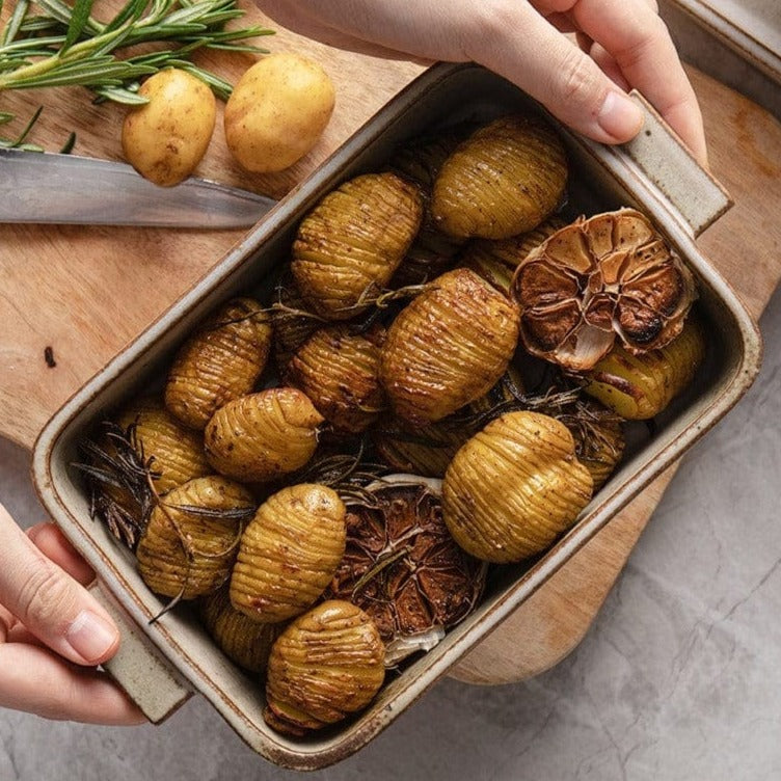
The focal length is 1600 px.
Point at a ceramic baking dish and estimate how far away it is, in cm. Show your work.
Pixel: (251, 267)
Edges: (111, 667), (688, 153)
Size in pixels = √((688 - 111)² + (667 - 153)²) = 773 px
Actual size ≈ 25.6 cm
Distance = focal length × actual size / size in pixels = 1600 × 25.6 / 773 = 53.0 cm
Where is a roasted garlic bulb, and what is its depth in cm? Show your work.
Pixel: (601, 290)
Edges: (522, 315), (682, 265)
Size in pixels = √((682 - 522)² + (315 - 265)²) = 168 px
Actual size ≈ 5.5 cm
Distance = focal length × actual size / size in pixels = 1600 × 5.5 / 168 = 52.4 cm
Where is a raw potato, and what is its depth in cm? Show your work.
Pixel: (277, 112)
Edges: (241, 165), (312, 61)
Size in pixels = √((312 - 241)² + (165 - 61)²) = 126 px
Actual size ≈ 4.8 cm
Distance = focal length × actual size / size in pixels = 1600 × 4.8 / 126 = 61.0 cm
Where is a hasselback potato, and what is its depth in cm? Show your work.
Pixel: (448, 347)
Edges: (396, 413), (492, 288)
Size in pixels = √((492 - 396)² + (413 - 288)²) = 158 px
Actual size ≈ 5.2 cm
Distance = focal length × actual size / size in pixels = 1600 × 5.2 / 158 = 52.7 cm
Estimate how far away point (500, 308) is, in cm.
52.2
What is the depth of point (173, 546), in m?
0.533
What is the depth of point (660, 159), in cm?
52.5
